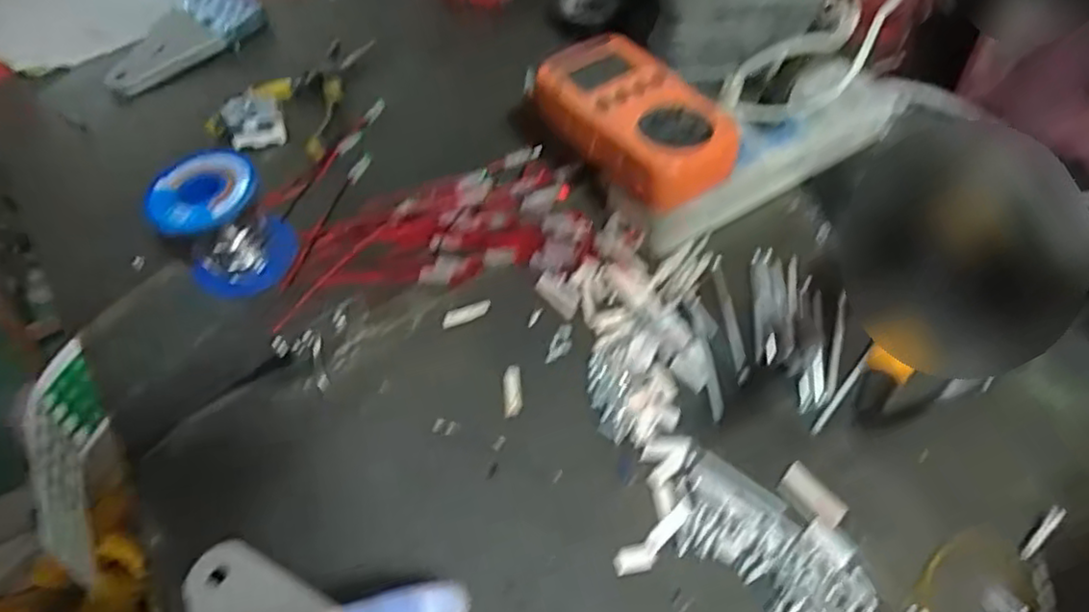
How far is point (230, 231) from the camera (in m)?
0.374
